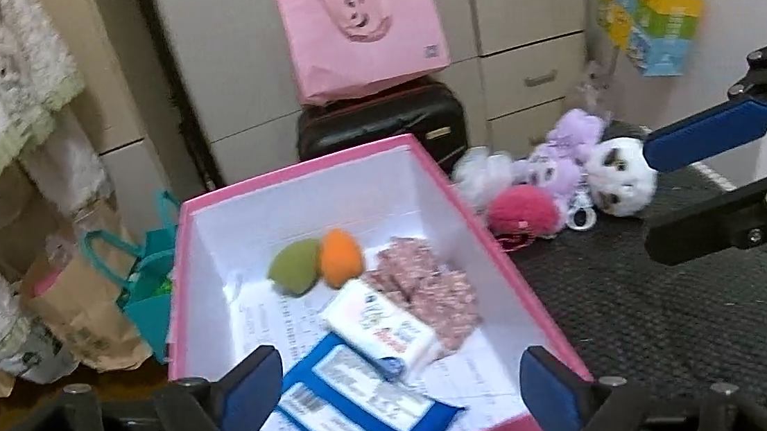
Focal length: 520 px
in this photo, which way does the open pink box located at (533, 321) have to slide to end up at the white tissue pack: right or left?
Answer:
left
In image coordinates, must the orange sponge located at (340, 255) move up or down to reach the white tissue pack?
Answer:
down
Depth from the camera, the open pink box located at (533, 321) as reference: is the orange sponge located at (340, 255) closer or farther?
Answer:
farther
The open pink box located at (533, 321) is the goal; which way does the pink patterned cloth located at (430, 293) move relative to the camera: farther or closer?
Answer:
closer
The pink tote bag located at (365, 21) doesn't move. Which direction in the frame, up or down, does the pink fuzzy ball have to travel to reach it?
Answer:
up
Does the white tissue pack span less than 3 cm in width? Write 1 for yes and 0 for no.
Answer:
0
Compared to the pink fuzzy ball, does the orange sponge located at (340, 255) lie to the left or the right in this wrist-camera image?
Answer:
left
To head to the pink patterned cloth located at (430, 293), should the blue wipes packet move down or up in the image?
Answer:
up
